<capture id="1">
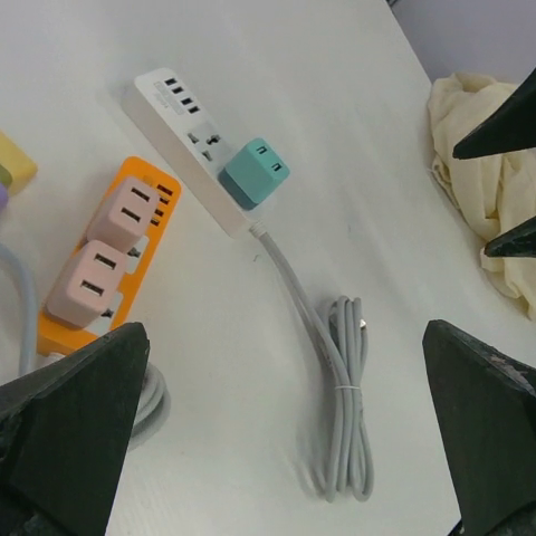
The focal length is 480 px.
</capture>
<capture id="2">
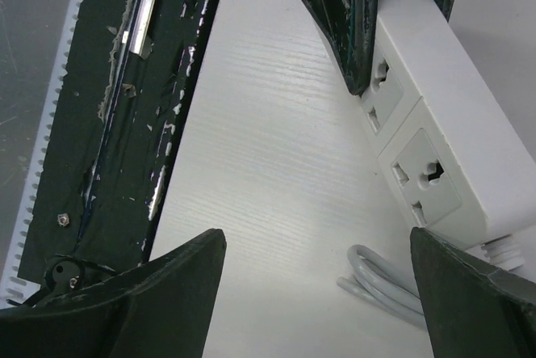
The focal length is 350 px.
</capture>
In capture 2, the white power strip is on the right.
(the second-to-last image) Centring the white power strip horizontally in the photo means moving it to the right.
